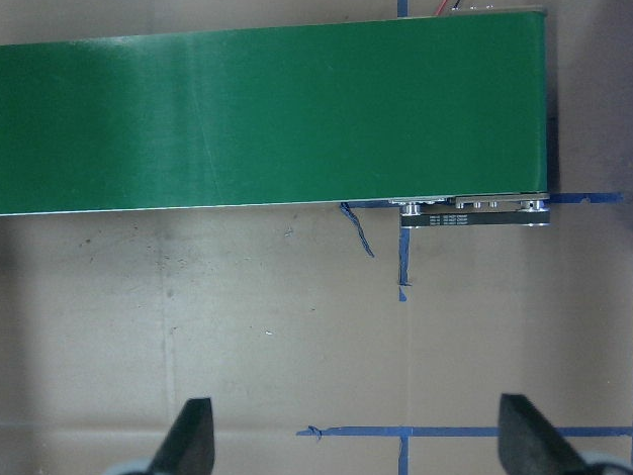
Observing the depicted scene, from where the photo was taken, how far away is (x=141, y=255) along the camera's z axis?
1.619 feet

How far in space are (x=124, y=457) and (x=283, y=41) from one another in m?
0.457

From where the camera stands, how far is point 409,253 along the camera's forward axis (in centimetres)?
47.9

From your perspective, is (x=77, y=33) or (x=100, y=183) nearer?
(x=100, y=183)

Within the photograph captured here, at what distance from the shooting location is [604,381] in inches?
18.78

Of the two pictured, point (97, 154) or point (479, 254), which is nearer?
point (97, 154)

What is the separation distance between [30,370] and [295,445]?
29.8 cm

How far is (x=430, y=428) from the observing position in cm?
49.0

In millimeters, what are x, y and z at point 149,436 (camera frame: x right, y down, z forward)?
(-180, 214, 507)

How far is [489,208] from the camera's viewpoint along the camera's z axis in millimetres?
407

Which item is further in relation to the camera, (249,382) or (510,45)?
(249,382)

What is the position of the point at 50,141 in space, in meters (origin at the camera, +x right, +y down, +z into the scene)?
(-0.236, -0.085, 0.418)

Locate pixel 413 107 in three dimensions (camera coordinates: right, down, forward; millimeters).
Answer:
(82, -111, 400)

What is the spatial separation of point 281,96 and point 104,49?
6.33 inches

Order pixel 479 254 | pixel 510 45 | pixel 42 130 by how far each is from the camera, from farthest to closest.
1. pixel 479 254
2. pixel 42 130
3. pixel 510 45

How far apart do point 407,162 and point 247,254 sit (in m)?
0.191

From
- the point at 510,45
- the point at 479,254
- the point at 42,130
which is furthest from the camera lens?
the point at 479,254

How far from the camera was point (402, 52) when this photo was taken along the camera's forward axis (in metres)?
0.397

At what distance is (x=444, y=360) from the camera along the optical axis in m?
0.484

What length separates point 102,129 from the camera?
414 mm

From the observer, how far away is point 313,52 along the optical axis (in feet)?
1.316

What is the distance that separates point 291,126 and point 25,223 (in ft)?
1.021

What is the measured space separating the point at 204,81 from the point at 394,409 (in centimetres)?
37.2
